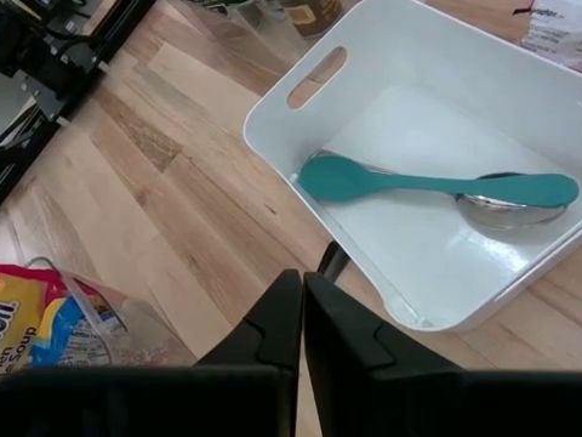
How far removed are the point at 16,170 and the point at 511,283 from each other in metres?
0.696

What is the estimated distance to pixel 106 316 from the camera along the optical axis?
0.949 feet

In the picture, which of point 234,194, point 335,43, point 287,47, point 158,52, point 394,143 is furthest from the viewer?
point 158,52

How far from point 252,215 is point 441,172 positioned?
0.160m

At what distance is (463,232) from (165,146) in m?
0.336

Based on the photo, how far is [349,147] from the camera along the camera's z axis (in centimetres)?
32.9

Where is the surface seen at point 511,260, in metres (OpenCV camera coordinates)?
(0.132, 0.025, 0.245)

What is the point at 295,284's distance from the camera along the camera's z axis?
9.3 cm

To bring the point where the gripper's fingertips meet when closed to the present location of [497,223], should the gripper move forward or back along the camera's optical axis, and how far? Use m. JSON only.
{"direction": "forward", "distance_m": 0.134}

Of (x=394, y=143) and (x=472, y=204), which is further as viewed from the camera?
(x=394, y=143)

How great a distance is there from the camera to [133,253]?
1.351ft

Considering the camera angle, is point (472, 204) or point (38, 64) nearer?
point (472, 204)

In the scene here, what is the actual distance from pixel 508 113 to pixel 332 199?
127 millimetres

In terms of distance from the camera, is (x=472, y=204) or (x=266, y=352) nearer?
(x=266, y=352)

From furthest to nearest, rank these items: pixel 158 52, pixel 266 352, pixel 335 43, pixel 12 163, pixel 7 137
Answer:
pixel 7 137 → pixel 12 163 → pixel 158 52 → pixel 335 43 → pixel 266 352

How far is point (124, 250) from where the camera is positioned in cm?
42.1

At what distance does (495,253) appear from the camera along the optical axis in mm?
251

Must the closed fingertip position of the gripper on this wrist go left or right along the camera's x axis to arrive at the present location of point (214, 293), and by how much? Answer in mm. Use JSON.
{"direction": "left", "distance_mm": 72}

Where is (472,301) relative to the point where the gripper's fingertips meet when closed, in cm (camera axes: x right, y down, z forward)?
(10.7, 3.2, 13.8)

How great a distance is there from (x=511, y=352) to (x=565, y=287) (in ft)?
0.157

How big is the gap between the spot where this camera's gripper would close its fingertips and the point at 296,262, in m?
0.206

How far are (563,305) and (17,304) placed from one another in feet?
1.114

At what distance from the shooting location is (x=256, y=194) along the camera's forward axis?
1.185 ft

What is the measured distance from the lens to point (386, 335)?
0.225 ft

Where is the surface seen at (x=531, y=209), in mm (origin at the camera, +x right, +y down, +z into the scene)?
(135, -5, 230)

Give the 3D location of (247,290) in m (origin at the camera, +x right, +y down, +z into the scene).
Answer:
(-0.036, 0.060, 0.326)

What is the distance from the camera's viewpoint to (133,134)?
0.497 metres
